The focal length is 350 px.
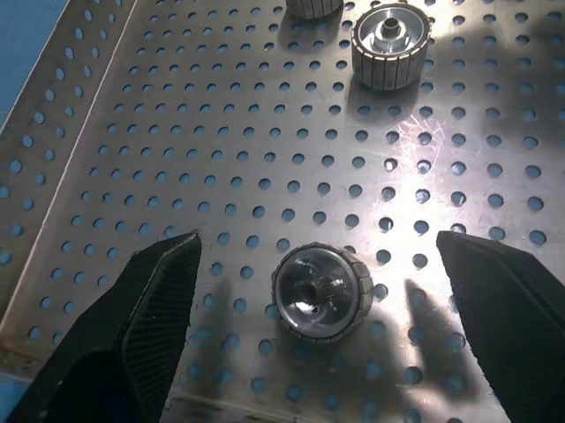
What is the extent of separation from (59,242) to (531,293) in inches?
8.21

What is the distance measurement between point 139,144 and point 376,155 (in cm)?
13.3

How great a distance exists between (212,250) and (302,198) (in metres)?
0.049

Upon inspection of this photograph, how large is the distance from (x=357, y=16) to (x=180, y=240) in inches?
6.80

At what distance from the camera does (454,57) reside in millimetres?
173

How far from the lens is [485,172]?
149 mm

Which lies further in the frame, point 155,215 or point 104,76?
point 104,76

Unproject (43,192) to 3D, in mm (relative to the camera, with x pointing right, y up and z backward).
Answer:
(-136, 12, -194)

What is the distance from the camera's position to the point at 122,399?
2.40 inches

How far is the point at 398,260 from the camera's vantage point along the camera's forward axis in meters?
0.144

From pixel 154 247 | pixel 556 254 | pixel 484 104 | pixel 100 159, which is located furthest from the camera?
pixel 100 159

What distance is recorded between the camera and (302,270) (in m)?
0.125

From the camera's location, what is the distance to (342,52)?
0.624 feet

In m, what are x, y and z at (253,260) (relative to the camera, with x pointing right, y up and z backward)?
(-0.013, -0.022, -0.158)

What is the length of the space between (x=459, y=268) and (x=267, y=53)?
0.167 metres

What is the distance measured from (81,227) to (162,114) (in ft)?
0.260

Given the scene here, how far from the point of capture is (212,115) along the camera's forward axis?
196 mm

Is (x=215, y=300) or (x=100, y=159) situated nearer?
(x=215, y=300)

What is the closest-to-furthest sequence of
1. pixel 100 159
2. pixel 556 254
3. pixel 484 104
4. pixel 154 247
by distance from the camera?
pixel 154 247
pixel 556 254
pixel 484 104
pixel 100 159

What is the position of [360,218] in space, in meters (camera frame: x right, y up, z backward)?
(0.034, -0.003, -0.155)

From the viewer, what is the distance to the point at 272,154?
0.178 meters

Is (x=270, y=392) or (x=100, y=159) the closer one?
(x=270, y=392)

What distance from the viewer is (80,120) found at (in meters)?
0.214
